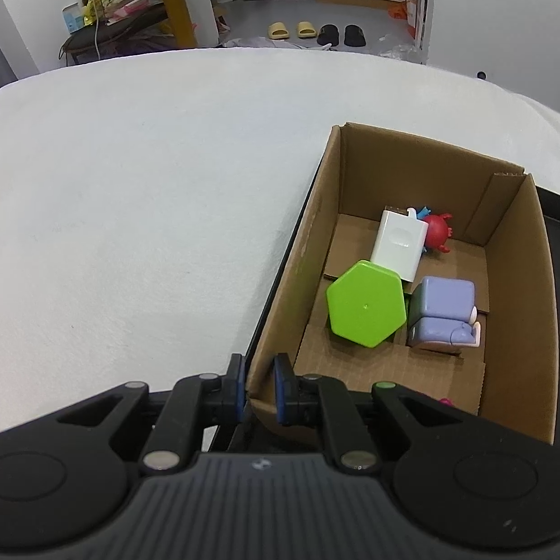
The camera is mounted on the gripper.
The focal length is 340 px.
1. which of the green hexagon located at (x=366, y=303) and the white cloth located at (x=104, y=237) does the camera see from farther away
the white cloth
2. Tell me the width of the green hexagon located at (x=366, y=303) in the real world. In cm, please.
4.9 cm
